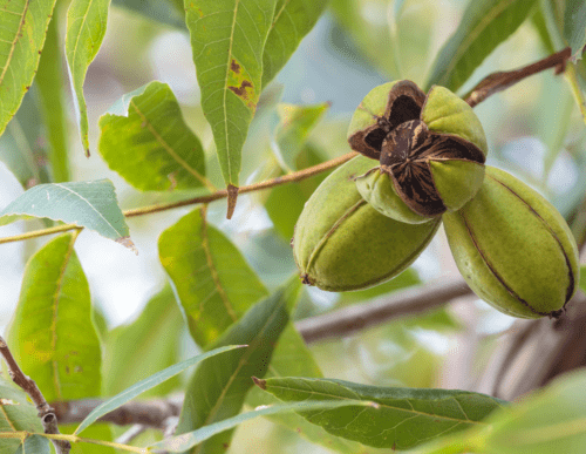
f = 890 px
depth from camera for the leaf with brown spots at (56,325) 32.6 cm.
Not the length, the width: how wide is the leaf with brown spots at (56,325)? 3.0 cm.
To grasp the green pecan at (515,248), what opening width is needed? 3.3 cm.
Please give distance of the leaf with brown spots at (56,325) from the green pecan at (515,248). 16.8 cm.
